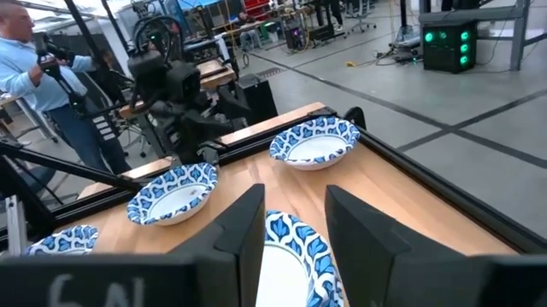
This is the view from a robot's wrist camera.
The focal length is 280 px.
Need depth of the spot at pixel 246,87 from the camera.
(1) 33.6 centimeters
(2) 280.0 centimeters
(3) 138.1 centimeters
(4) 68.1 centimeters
(2) 280.0 centimeters

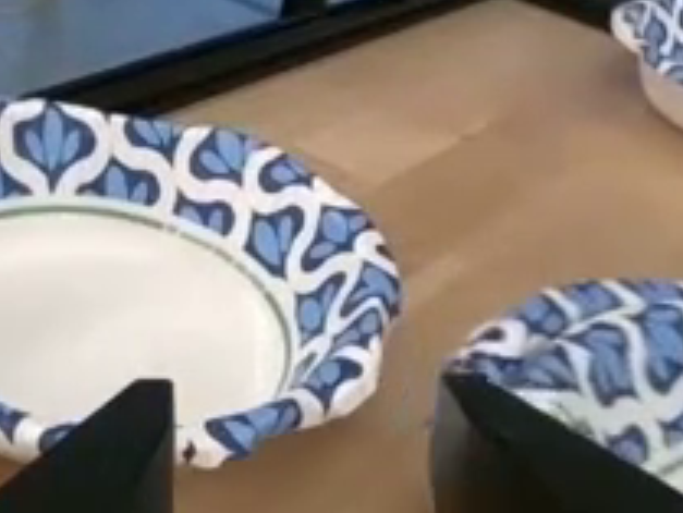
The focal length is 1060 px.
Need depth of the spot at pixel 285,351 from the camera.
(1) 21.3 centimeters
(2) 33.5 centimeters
(2) 33.5 centimeters

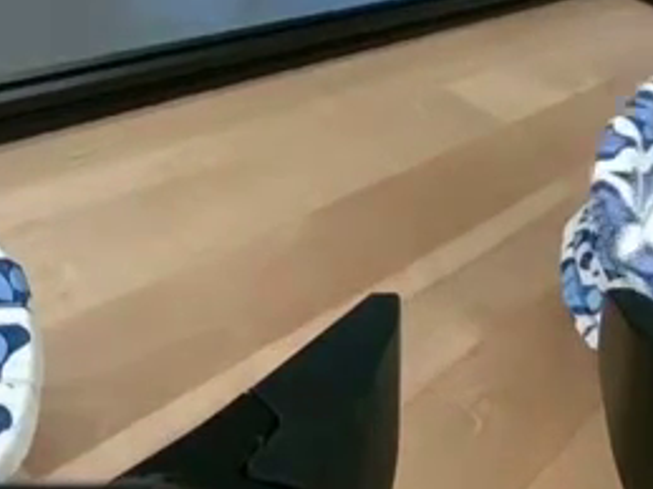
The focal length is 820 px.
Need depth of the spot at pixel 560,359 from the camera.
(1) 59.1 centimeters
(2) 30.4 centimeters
(2) 30.4 centimeters

